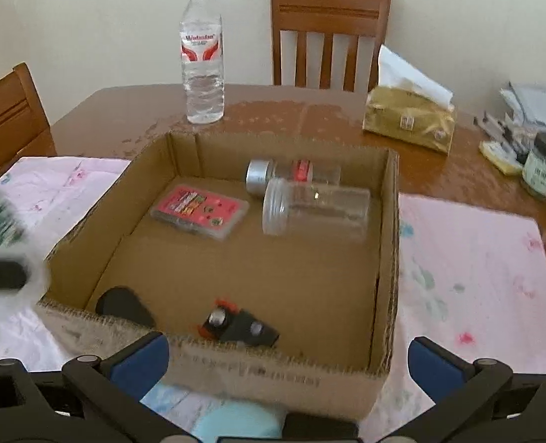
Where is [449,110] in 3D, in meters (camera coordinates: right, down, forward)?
(0.244, -0.159, 0.464)

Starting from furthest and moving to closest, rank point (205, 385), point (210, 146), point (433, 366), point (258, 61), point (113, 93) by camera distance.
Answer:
point (258, 61) → point (113, 93) → point (210, 146) → point (205, 385) → point (433, 366)

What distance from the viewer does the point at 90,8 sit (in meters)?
1.204

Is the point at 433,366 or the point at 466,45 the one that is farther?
the point at 466,45

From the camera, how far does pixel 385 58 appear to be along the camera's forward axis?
1.537 feet

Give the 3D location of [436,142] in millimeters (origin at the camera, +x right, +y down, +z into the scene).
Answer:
(227, -114, 479)

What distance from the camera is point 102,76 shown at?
1.413m

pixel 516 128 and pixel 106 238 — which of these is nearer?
pixel 106 238

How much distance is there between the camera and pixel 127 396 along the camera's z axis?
6.8 cm

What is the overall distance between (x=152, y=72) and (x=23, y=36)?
0.762 meters

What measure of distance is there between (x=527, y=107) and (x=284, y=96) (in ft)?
2.695

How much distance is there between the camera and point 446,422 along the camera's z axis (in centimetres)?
5.7

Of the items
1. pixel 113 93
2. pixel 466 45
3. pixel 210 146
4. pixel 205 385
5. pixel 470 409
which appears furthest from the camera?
pixel 466 45

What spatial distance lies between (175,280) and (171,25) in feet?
4.087

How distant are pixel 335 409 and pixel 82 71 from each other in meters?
1.693

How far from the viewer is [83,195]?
0.424 m

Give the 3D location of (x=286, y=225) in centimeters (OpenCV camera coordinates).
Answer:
(1.2, 0.3, 32.6)

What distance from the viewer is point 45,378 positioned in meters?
0.075

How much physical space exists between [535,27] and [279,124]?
1088 millimetres

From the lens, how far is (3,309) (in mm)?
139

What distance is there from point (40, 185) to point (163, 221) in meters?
0.242

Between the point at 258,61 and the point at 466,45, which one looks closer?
the point at 466,45

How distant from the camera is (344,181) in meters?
0.382
